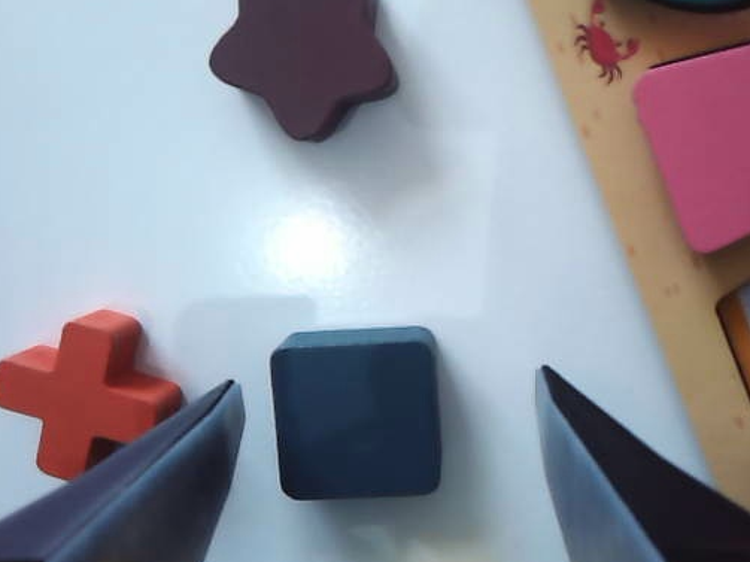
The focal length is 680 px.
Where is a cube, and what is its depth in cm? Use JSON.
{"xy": [357, 410], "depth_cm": 13.4}
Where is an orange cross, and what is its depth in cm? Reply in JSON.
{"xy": [85, 391], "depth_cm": 13.6}
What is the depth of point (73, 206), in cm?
14.6
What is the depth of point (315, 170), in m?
0.139
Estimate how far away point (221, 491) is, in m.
0.125
